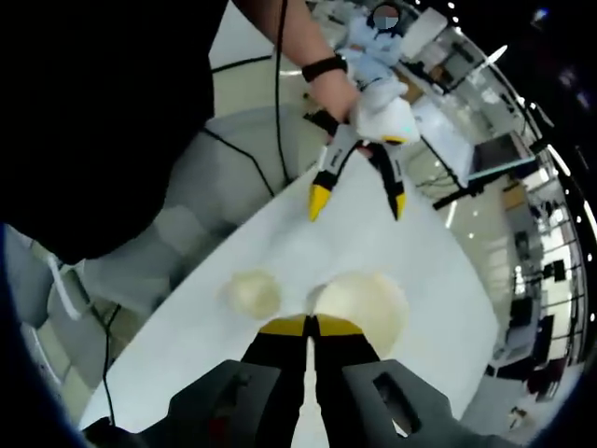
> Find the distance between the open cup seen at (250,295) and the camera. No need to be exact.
24 cm.
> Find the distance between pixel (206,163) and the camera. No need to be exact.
26 cm.
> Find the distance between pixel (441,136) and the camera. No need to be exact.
48 cm.
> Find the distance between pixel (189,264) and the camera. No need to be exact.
32 cm.
